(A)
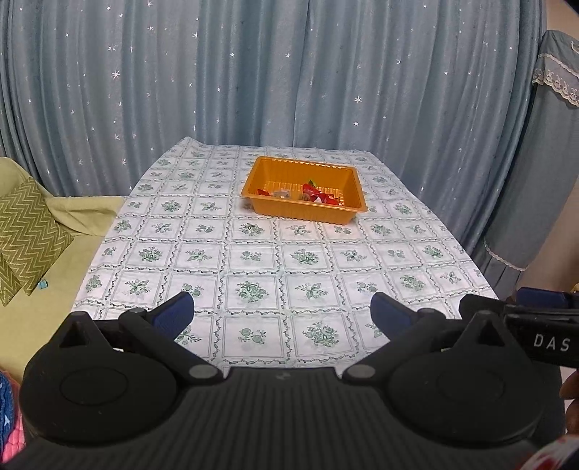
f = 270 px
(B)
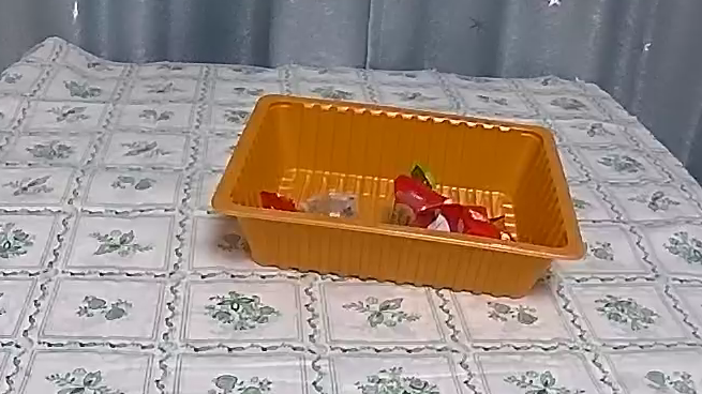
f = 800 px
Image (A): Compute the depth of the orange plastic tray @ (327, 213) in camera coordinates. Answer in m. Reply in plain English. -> Approximately 0.59m.
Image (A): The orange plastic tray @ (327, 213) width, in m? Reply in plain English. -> Approximately 0.27m.
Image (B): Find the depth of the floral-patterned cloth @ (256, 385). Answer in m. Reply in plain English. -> I'd say 0.51m.
